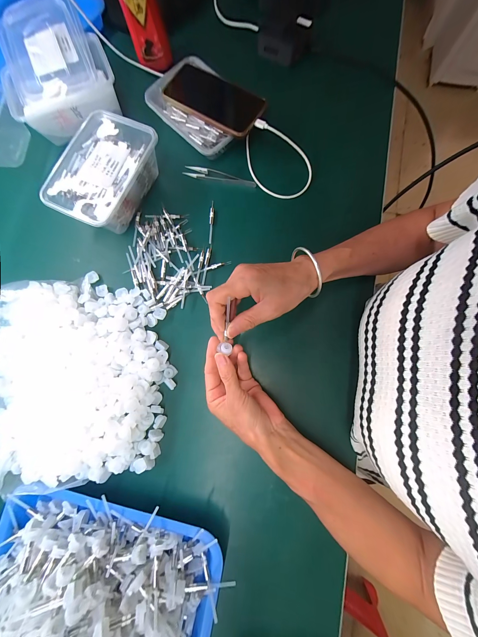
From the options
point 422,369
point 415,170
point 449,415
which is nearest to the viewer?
point 449,415

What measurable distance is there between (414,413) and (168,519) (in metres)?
0.30

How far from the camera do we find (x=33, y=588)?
0.24m

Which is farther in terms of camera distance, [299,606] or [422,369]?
[299,606]

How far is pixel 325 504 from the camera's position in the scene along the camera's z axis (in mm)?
254

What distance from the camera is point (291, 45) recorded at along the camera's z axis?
1.355ft

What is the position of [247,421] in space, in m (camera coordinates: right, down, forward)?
(0.009, 0.113, 0.253)

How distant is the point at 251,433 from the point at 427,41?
2.45 m

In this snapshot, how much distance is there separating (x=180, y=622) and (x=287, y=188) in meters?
0.58

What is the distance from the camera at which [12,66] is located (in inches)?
14.53

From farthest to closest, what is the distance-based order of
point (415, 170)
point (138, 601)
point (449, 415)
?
point (415, 170)
point (138, 601)
point (449, 415)

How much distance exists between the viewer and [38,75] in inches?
14.48

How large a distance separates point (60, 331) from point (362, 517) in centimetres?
44.2

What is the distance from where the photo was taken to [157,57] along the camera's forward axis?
0.41m

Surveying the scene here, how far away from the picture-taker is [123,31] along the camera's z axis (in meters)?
0.46

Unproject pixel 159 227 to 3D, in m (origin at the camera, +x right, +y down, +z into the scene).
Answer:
(-0.131, -0.149, 0.374)

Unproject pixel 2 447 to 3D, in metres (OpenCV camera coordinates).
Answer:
(-0.332, 0.181, 0.319)

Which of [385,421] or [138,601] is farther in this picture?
[138,601]

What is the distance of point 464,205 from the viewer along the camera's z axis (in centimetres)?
21.9

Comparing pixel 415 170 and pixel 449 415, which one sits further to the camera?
pixel 415 170

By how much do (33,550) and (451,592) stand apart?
42.4 cm

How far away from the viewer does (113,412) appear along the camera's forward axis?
298 millimetres

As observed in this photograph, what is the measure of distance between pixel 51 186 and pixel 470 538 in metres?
0.58
